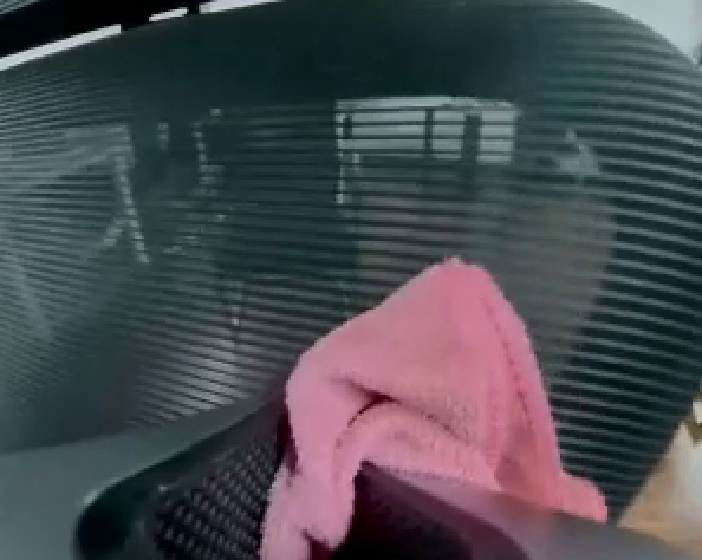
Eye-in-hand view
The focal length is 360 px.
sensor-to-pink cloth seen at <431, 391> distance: 8.6 cm
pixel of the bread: bread not visible
